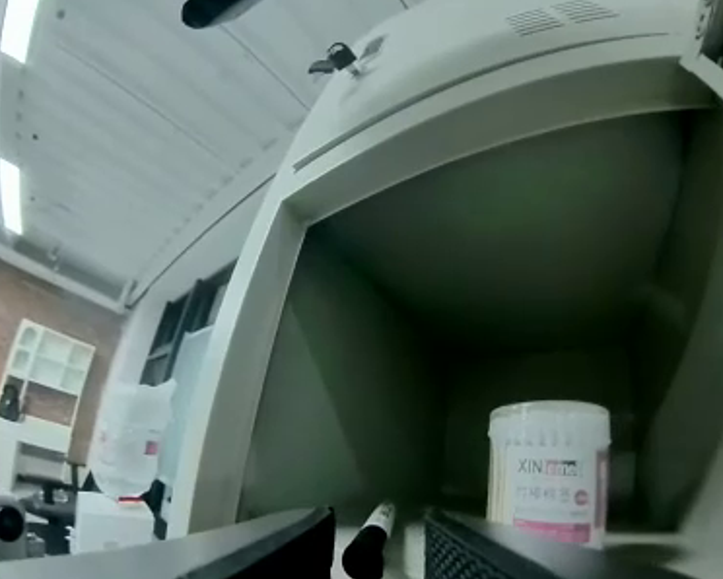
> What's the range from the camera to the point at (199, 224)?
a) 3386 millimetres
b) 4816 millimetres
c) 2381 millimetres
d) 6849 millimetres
c
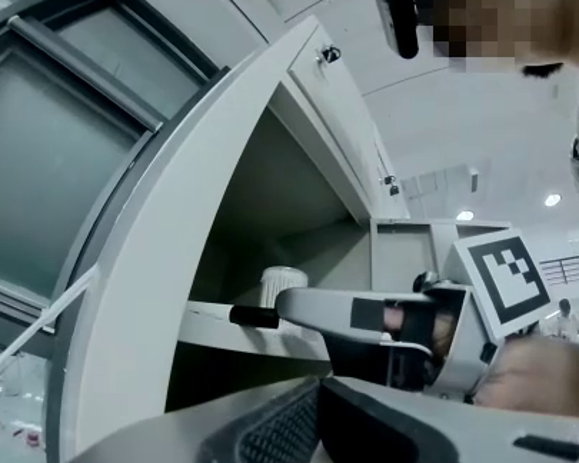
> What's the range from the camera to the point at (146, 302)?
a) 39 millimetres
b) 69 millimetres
b
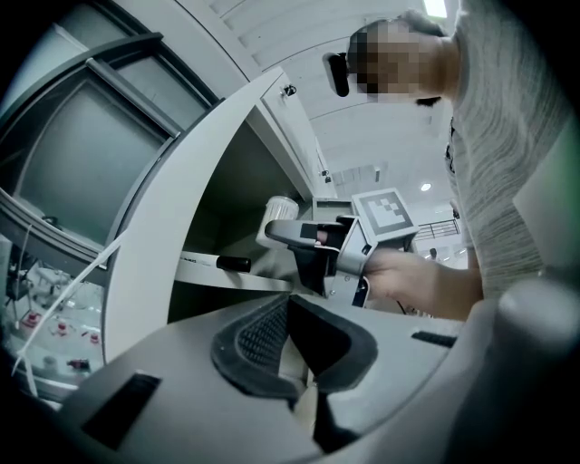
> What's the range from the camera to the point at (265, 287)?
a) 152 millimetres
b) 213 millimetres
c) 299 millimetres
b
